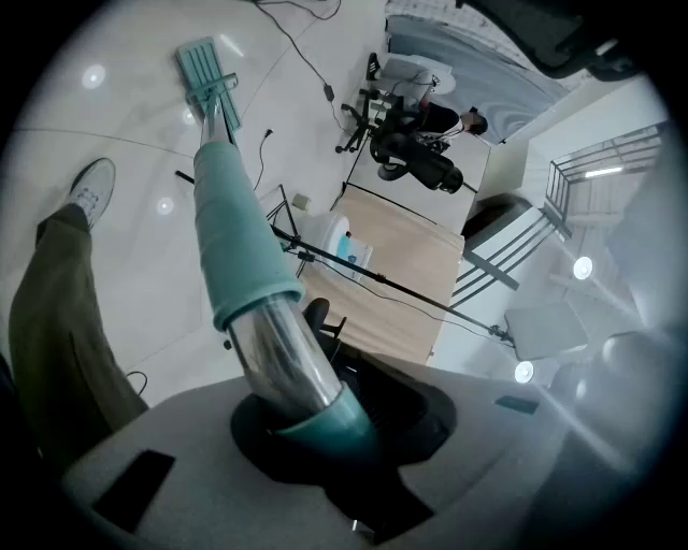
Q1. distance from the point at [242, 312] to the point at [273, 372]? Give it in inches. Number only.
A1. 1.2

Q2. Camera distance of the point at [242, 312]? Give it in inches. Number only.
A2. 2.5

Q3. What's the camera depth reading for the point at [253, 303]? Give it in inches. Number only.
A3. 2.5

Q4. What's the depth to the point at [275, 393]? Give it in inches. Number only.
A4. 2.3

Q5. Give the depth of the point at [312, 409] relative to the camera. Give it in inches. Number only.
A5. 2.2

